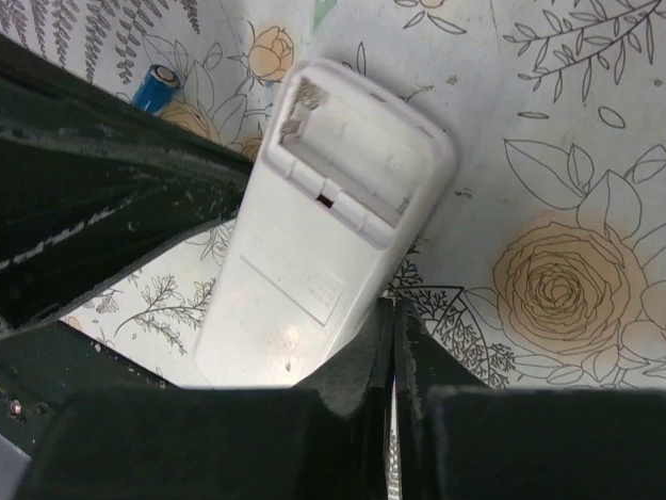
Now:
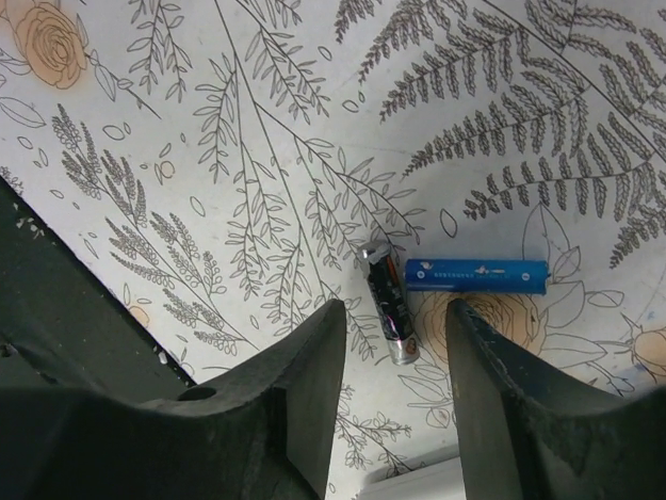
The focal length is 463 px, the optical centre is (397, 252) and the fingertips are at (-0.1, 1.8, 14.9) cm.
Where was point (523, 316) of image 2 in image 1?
[190, 117]
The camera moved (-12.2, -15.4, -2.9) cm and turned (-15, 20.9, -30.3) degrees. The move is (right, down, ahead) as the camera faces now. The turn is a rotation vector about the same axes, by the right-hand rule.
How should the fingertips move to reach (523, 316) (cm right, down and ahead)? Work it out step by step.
Same point in image 1: (190, 117)
Lens distortion: small
With the camera's turn undone = (190, 117) rotated by (15, -20.9, 30.3) degrees = (75, -275)
Disparity in y = -275 - 316 = -591 px
Pixels from centre = -275 - 252 = -527 px
Depth = (focal length * move down - pixels from centre * move ahead) / disparity = (463 * (-15.4) - (-527) * (-2.9)) / (-591) = (-7130.2 - 1528.3) / (-591) = -8658.5 / (-591) = 14.7 cm
Right of the camera = (x - centre x) * depth / focal length = (523 - 397) * 14.7 / 463 = 4.0 cm
Down from the camera = (y - centre y) * depth / focal length = (316 - 252) * 14.7 / 463 = 2.0 cm
From the fingertips = (right, down, depth) - fingertips = (4.0, 2.0, 14.7) - (-0.1, 1.8, 14.9) = (4.1, 0.2, -0.2) cm
Between the fingers? maybe
